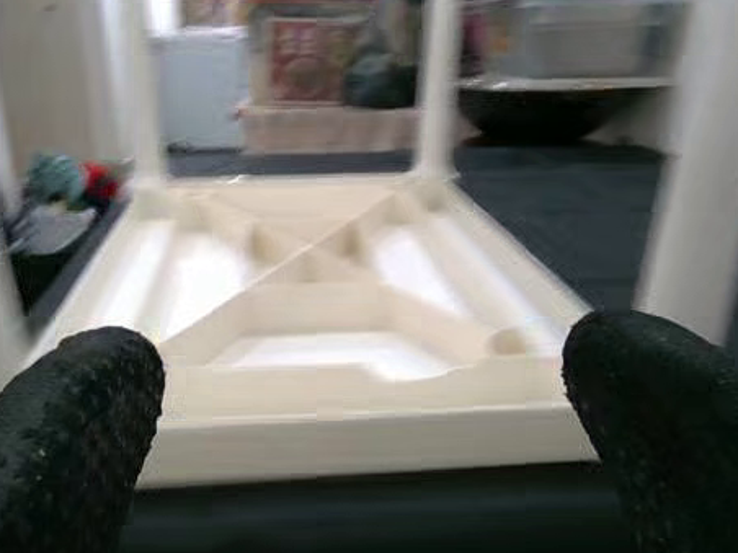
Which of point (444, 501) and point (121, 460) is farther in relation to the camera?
point (444, 501)

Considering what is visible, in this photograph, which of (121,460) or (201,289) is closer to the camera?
(121,460)

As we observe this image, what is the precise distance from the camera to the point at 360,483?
298mm

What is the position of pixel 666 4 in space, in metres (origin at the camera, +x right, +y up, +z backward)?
(0.452, 0.416, -1.056)

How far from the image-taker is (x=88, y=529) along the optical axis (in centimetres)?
7.0

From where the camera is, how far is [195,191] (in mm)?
689

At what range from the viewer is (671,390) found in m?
0.078

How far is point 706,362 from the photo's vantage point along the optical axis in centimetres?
7.8

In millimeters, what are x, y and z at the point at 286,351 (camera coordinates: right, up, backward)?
(-53, -48, -427)

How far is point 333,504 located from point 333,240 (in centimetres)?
29.9

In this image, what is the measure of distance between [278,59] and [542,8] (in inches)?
22.74

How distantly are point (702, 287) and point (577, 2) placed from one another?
2.852 ft

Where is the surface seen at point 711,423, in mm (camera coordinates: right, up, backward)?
(36, -15, -72)

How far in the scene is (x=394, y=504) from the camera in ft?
0.951

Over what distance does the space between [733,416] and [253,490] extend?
25.0cm

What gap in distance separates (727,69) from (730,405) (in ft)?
0.836

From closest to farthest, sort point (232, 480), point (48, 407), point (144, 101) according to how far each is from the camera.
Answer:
1. point (48, 407)
2. point (232, 480)
3. point (144, 101)

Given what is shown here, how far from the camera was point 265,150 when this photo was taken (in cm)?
142.5

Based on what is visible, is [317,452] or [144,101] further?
[144,101]

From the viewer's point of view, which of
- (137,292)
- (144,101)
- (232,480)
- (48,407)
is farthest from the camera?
(144,101)

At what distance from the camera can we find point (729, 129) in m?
0.283

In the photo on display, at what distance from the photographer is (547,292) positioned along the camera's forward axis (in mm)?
479
